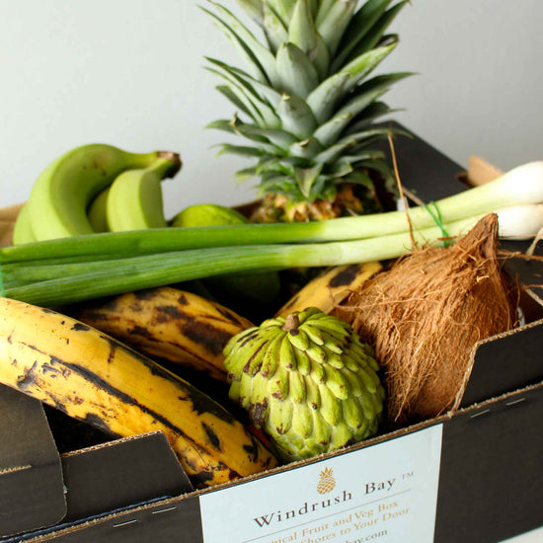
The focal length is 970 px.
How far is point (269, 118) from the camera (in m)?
0.787
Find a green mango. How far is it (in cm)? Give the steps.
Location: (234, 285)
Endpoints: (194, 204), (265, 316)
Size in the image = √((265 - 194)² + (316 - 204)²) = 133 px
Physical size ≈ 10.8 cm
Distance = focal length × physical size / size in the image = 970 × 10.8 / 133 = 78.8 cm
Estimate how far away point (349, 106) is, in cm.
77.6
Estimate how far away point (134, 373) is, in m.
0.594
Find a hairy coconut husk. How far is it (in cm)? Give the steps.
Location: (433, 319)
Endpoints: (388, 416), (497, 218)
Size in the image = √((497 - 388)² + (416 - 218)²) = 226 px
Physical size ≈ 15.2 cm
Distance = focal length × physical size / size in the image = 970 × 15.2 / 226 = 65.2 cm
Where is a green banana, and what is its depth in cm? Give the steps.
Location: (79, 187)
Endpoints: (30, 222), (160, 151)
Size in the image = √((160 - 30)² + (222 - 151)²) = 148 px
Physical size ≈ 12.3 cm
Distance = focal length × physical size / size in the image = 970 × 12.3 / 148 = 80.6 cm
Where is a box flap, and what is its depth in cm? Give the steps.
Location: (121, 475)
Endpoints: (67, 487), (179, 463)
Size in the image = √((179 - 67)² + (487 - 463)²) = 115 px
Physical size ≈ 6.7 cm
Distance = focal length × physical size / size in the image = 970 × 6.7 / 115 = 56.5 cm
